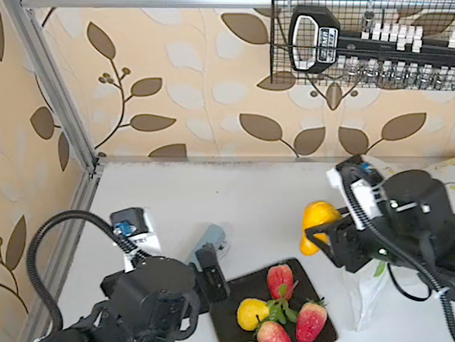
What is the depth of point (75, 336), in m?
0.475
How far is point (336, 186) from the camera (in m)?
0.671
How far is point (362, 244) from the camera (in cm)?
66.5
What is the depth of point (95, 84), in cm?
110.3
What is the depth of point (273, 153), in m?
1.238
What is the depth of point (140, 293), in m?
0.449
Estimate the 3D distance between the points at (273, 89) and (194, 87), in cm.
16.9
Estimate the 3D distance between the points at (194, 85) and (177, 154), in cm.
21.5
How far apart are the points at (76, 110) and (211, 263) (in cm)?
74.6
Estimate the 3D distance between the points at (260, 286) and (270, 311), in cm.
7.0
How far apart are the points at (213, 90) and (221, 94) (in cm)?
2.0
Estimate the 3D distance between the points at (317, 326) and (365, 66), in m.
0.465
